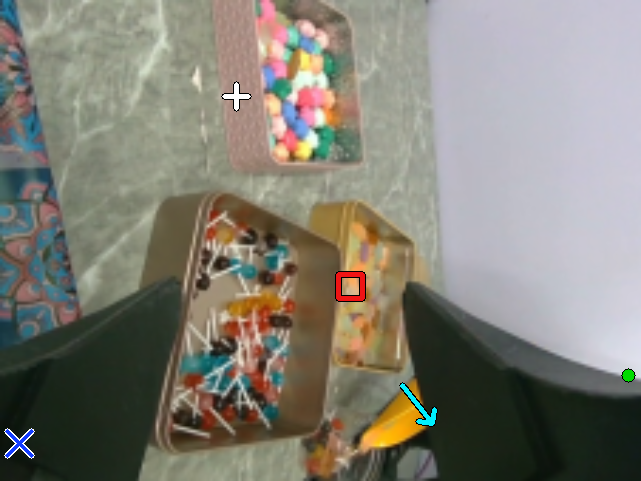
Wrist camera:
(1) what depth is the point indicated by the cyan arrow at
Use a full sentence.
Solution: The z-distance from the camera to the point indicated by the cyan arrow is 11.6 cm.
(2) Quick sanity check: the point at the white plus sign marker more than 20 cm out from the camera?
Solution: yes
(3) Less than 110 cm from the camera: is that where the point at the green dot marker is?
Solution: yes
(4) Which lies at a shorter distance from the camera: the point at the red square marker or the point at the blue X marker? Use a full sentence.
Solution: Looking at the point at the red square marker and the point at the blue X marker, what sits nearer the lens is the point at the blue X marker.
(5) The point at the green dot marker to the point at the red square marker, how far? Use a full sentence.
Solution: Taking depth into account, the point at the green dot marker and the point at the red square marker are 58.7 cm apart.
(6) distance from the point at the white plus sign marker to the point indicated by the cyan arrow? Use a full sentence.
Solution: Measured in 3D, the distance from the point at the white plus sign marker to the point indicated by the cyan arrow is 33.0 cm.
